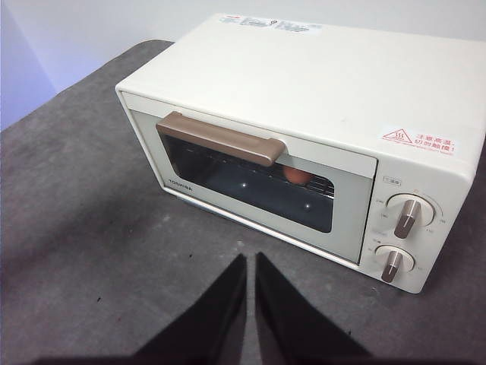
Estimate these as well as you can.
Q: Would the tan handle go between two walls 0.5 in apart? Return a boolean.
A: False
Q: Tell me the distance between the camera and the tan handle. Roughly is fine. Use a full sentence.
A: The camera sees the tan handle at a depth of 13 in.
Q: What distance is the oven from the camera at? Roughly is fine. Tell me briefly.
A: The depth at the oven is 12 in.
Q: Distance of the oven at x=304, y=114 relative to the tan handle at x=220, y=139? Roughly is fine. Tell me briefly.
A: The tan handle and the oven are 3 in apart.
